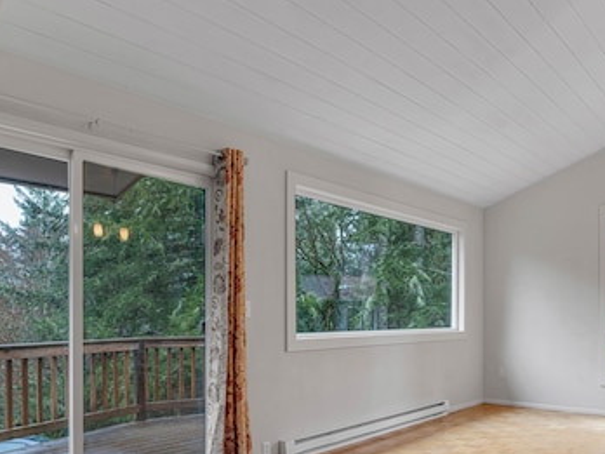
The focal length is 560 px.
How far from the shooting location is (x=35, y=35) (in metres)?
2.81

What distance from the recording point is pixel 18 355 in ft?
9.54

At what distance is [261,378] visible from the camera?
372cm

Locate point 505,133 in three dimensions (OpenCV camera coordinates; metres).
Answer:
(1.74, -0.80, 4.68)

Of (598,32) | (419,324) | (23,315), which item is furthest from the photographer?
(419,324)

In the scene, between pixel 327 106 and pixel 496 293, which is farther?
pixel 496 293

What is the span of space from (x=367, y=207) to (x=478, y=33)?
183 centimetres

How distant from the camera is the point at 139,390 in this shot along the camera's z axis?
10.7 ft

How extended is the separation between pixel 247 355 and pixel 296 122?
5.20 ft

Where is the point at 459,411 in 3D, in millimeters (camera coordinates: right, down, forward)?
(1657, 1934, 5532)

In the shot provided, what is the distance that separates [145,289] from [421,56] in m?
2.16

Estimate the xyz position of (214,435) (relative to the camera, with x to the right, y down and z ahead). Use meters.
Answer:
(-0.53, 1.29, 3.42)

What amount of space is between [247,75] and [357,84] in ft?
2.34

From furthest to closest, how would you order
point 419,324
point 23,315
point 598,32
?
point 419,324, point 598,32, point 23,315

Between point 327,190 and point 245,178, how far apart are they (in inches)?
31.7

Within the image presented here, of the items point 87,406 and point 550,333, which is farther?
point 550,333

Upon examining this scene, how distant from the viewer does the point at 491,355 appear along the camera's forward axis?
6.03 metres

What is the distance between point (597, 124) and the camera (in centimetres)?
487

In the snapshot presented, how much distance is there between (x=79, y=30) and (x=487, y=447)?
376 centimetres

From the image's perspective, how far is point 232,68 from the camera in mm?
3255

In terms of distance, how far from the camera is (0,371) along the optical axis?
9.37 feet

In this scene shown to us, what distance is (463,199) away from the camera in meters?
5.89

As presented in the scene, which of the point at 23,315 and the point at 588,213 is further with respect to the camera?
the point at 588,213
